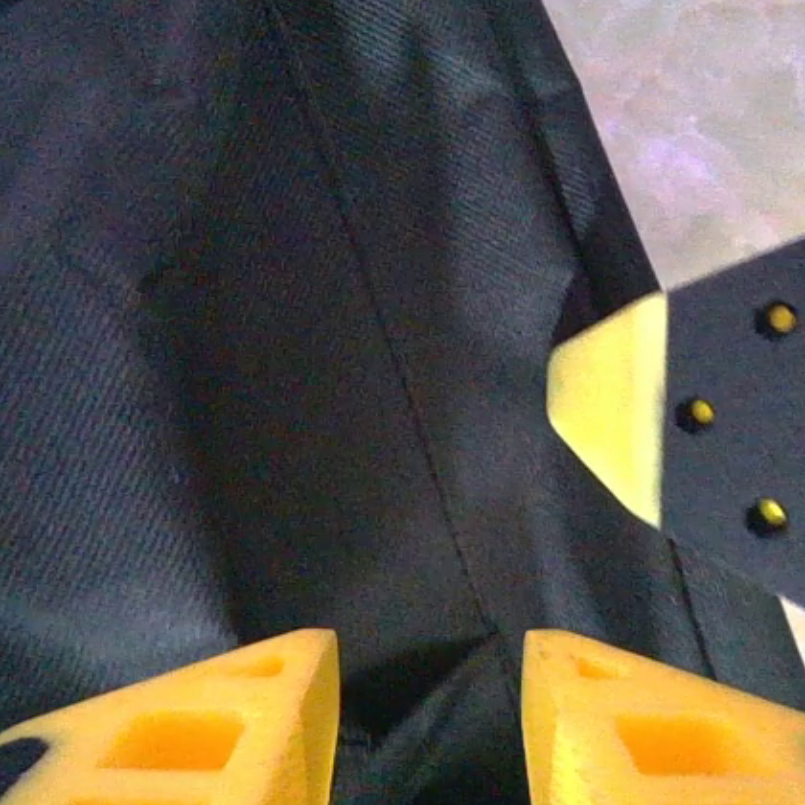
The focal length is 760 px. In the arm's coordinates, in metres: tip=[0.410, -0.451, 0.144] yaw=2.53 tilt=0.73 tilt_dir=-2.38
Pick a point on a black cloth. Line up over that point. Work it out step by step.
Black cloth: pixel (215, 230)
Where the gripper would land: (385, 592)
Gap right in the picture ≈ -0.034 m
Gap up in the picture ≈ 0.063 m
Picture right, in the arm's axes = (cos(yaw), sin(yaw)) = (cos(2.53), sin(2.53)) = (-0.819, 0.574)
Picture up, in the arm's axes = (-sin(yaw), cos(yaw)) = (-0.574, -0.819)
Move = gap right × picture right + gap up × picture up = -0.034 × (-0.819, 0.574) + 0.063 × (-0.574, -0.819) = (-0.008, -0.071) m
Goal = tip + move = (0.410, -0.451) + (-0.008, -0.071) = (0.402, -0.522) m
Length of the move = √((-0.008)² + (-0.071)²) = 0.071 m
Lined up already (within 0.02 m)? 0.071 ≥ 0.02, so no
